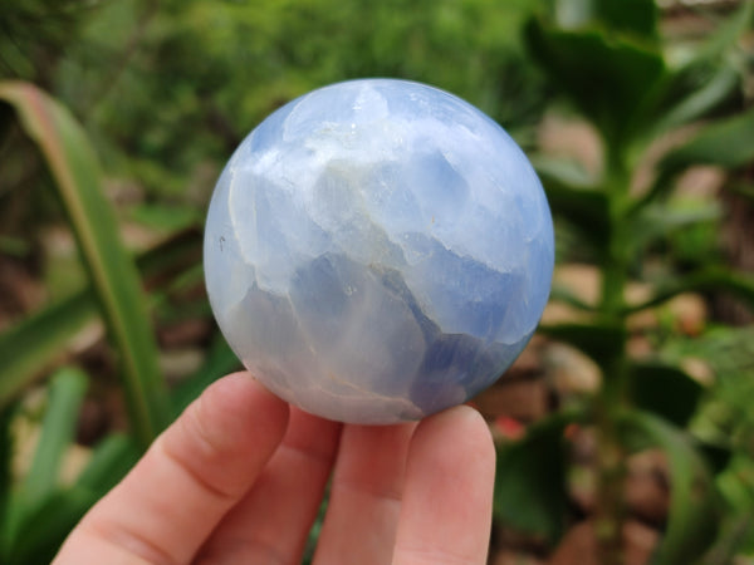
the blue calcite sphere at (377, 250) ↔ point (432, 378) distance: 2.5 cm
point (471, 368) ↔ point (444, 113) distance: 4.6 cm
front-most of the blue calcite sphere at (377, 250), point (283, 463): the blue calcite sphere at (377, 250)
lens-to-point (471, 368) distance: 16.9 cm
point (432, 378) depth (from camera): 16.7 cm
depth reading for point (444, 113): 17.0 cm
